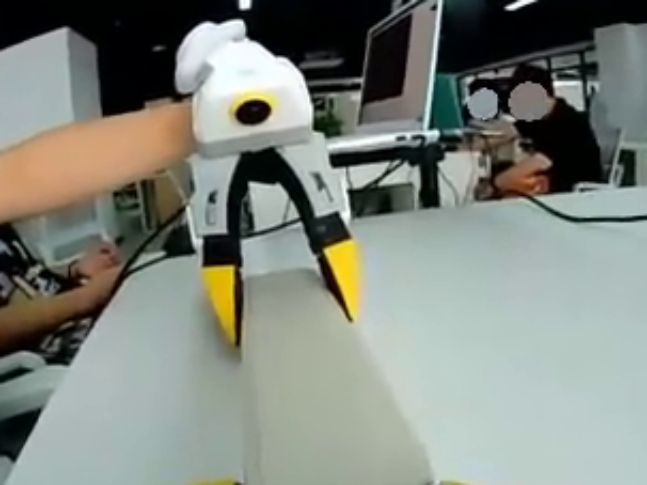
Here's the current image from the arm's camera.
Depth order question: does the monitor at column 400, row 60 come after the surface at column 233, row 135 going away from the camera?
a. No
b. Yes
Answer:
b
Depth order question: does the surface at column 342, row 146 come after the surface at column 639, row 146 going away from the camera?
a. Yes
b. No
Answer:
b
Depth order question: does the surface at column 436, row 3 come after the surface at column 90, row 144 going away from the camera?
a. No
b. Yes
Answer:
b
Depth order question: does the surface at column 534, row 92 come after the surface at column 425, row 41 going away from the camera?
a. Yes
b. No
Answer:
a
